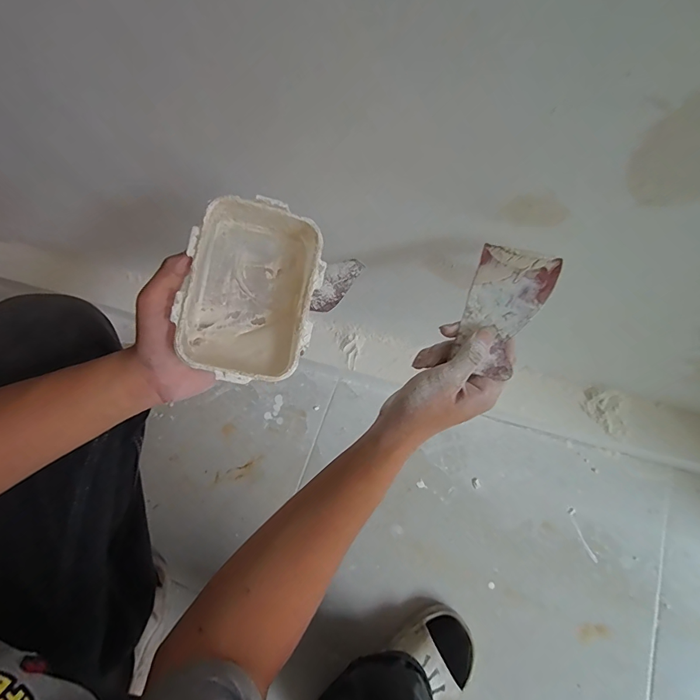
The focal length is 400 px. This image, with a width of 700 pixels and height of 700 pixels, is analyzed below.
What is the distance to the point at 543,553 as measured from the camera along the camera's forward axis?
0.660 metres

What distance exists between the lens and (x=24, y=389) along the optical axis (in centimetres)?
31.2

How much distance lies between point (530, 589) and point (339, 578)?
1.017ft

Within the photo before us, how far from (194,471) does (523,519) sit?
1.904 feet

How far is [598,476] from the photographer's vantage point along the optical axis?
2.276 ft

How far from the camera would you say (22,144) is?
60.2cm

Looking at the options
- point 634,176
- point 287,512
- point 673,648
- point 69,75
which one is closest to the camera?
point 634,176

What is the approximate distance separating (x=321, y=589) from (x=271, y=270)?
0.282 meters

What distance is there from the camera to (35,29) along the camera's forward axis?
1.553 feet

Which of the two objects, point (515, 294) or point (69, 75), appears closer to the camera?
point (515, 294)

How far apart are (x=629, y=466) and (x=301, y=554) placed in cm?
63.1

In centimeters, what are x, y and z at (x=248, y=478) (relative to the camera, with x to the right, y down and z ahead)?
(-18.3, 23.1, 72.3)

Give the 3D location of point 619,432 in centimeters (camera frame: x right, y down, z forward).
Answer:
(43.9, 13.5, 65.4)

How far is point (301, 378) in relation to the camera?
2.558 feet

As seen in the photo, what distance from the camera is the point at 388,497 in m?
0.701

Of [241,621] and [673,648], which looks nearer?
[241,621]

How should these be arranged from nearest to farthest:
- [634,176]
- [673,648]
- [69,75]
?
[634,176], [69,75], [673,648]

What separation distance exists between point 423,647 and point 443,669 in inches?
1.48

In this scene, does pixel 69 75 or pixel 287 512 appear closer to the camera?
pixel 287 512

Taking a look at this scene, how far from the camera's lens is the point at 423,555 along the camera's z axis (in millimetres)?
665

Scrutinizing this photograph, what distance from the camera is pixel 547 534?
670 millimetres

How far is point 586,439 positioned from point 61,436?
2.507 feet

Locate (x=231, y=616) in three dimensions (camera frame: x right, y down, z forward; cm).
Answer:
(-9.3, 21.0, 31.6)
